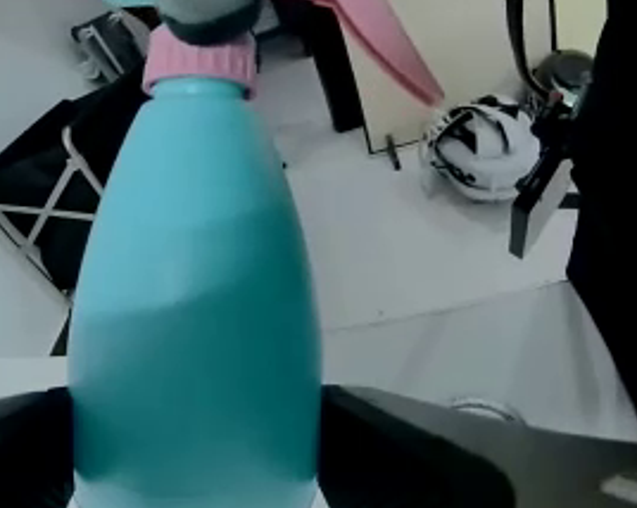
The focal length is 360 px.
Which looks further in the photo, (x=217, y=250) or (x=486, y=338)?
(x=486, y=338)

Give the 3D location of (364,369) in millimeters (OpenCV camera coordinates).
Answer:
(29, 69, 221)

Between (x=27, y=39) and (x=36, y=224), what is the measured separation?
1056mm

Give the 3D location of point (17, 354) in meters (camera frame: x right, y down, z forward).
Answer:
(-1.014, 0.398, 0.947)

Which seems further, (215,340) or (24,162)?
(24,162)

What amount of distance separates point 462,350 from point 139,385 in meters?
0.20

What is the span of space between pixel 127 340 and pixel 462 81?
1.67 m

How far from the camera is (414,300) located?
117.0 cm

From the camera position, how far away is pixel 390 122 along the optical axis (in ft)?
5.09

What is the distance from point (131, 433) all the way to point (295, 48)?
370.5 cm

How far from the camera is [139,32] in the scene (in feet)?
7.76

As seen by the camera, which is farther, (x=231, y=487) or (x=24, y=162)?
(x=24, y=162)

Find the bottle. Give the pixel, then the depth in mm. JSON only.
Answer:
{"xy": [191, 309], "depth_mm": 62}

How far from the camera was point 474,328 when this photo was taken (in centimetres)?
22.6

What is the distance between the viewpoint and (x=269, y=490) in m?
0.07

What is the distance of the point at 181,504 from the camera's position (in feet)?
0.22

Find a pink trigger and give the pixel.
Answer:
[376,36]

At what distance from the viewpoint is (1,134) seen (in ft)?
3.17

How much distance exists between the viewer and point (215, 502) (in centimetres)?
6.8
